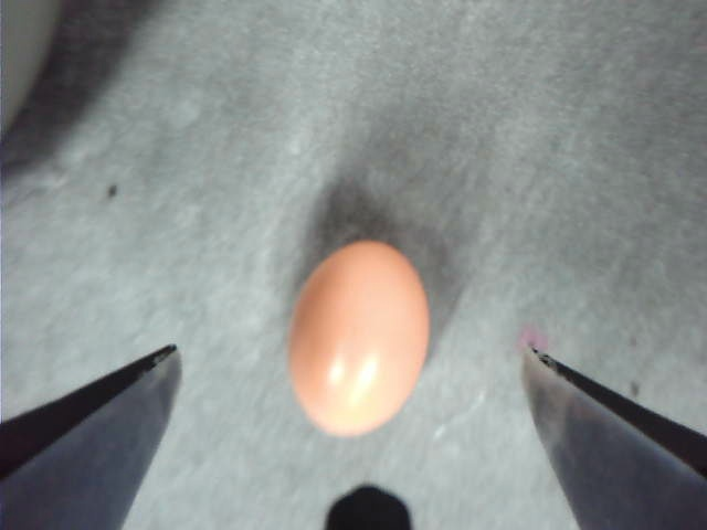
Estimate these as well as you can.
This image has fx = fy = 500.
<question>How far ahead of the fingertips is the egg, measured along the gripper's pointing direction?</question>
<answer>about 1.2 cm</answer>
